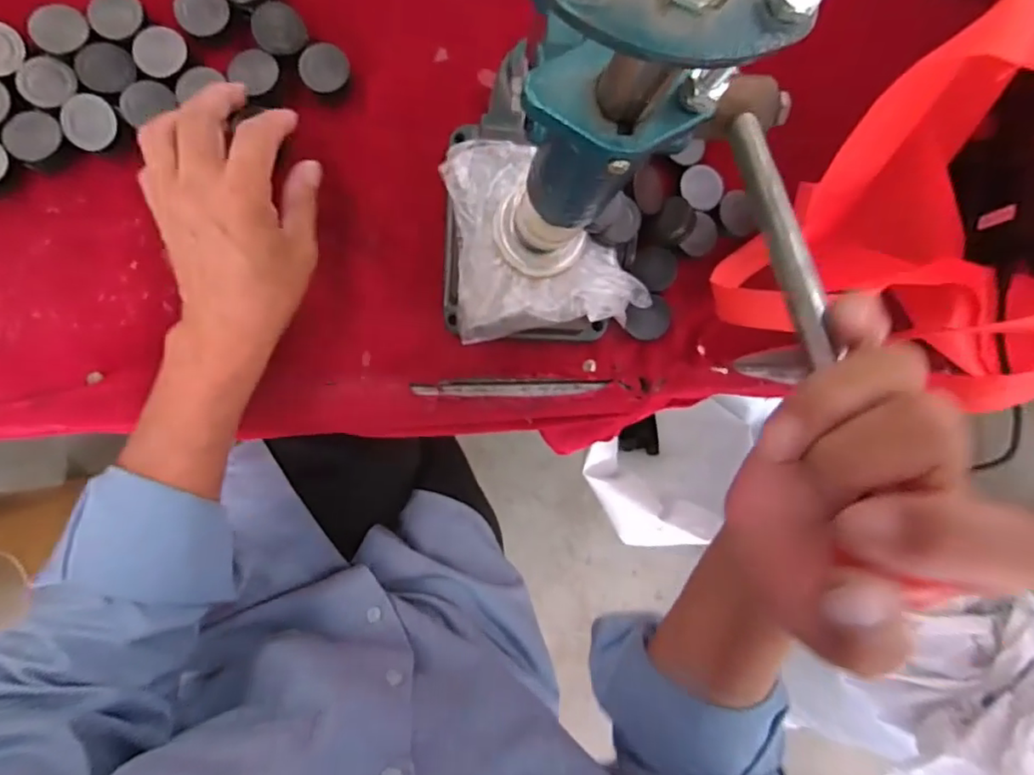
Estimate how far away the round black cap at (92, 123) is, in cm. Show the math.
Opposite edges: (89, 93), (89, 152)
True span ≈ 3.7 cm
Span in pixels = 152 − 93 = 59 px
Focal length ≈ 570 px
Distance from the camera = focal length × true span / span in pixels = 570 × 3.7 / 59 = 35.7 cm
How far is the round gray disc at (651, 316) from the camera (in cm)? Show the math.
Opposite edges: (651, 294), (651, 341)
True span ≈ 3.3 cm
Span in pixels = 341 − 294 = 47 px
Distance from the camera = focal length × true span / span in pixels = 570 × 3.3 / 47 = 40.0 cm
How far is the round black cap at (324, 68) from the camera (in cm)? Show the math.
Opposite edges: (297, 68), (350, 68)
True span ≈ 3.6 cm
Span in pixels = 350 − 297 = 53 px
Distance from the camera = focal length × true span / span in pixels = 570 × 3.6 / 53 = 38.7 cm
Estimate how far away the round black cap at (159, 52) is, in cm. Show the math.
Opposite edges: (131, 52), (188, 52)
True span ≈ 3.6 cm
Span in pixels = 188 − 131 = 57 px
Distance from the camera = focal length × true span / span in pixels = 570 × 3.6 / 57 = 36.0 cm
